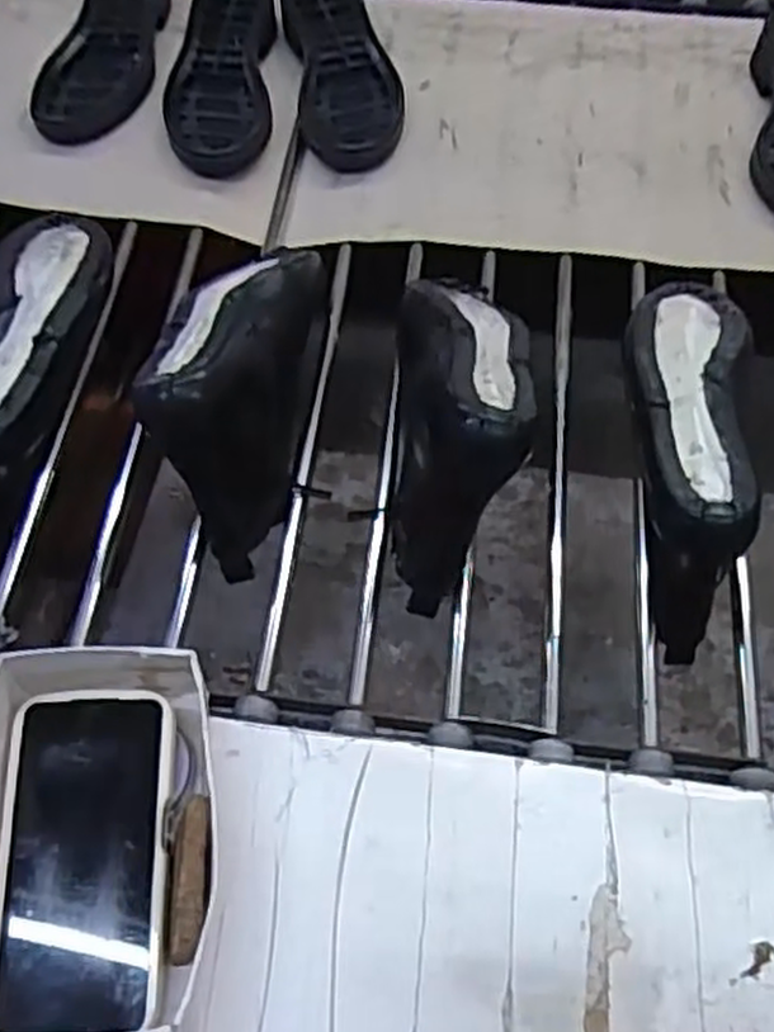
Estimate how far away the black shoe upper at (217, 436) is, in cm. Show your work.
Edges: (289, 249), (227, 583)
Physical span ≈ 22.7 cm
Span in the image = √((289 - 227)² + (583 - 249)²) = 340 px
Focal length ≈ 950 px
Distance from the camera = focal length × physical span / span in the image = 950 × 22.7 / 340 = 63.4 cm
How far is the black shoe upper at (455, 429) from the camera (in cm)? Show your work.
Edges: (436, 280), (430, 618)
Physical span ≈ 22.0 cm
Span in the image = √((436 - 430)² + (618 - 280)²) = 338 px
Distance from the camera = focal length × physical span / span in the image = 950 × 22.0 / 338 = 61.8 cm
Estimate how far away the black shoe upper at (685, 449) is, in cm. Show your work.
Edges: (666, 283), (690, 664)
Physical span ≈ 25.8 cm
Span in the image = √((690 - 666)² + (664 - 283)²) = 382 px
Distance from the camera = focal length × physical span / span in the image = 950 × 25.8 / 382 = 64.2 cm
